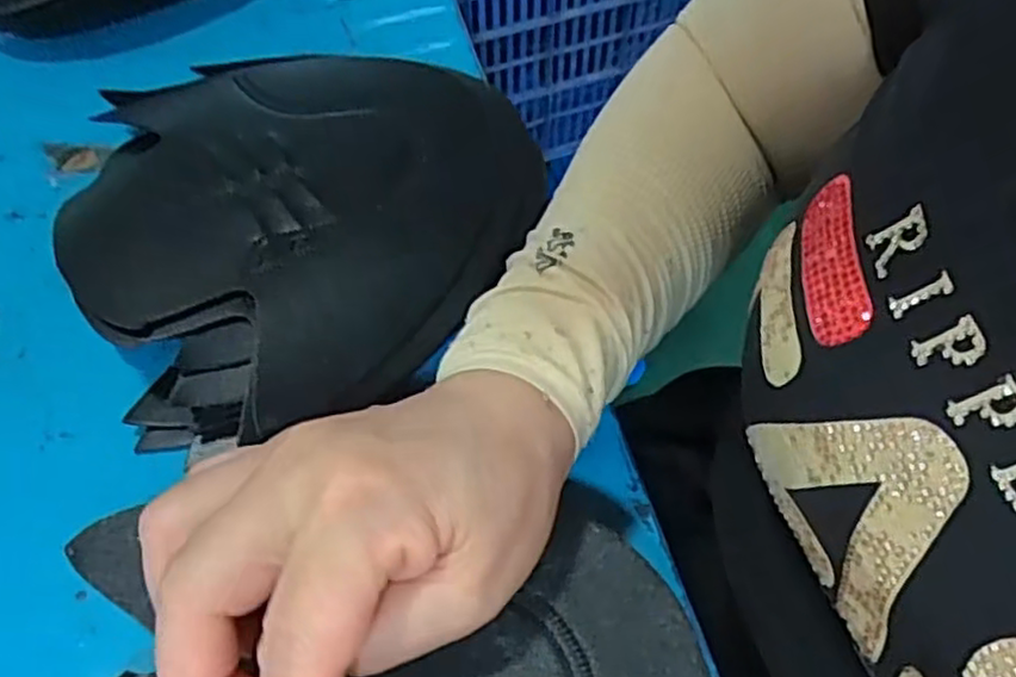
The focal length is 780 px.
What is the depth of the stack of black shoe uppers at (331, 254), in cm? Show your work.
Edge pixels: (56, 214), (541, 214)
Actual size ≈ 21.8 cm
Apparent size = 541 - 56 = 485 px
Distance from the camera = focal length * actual size / apparent size = 780 * 21.8 / 485 = 35.1 cm
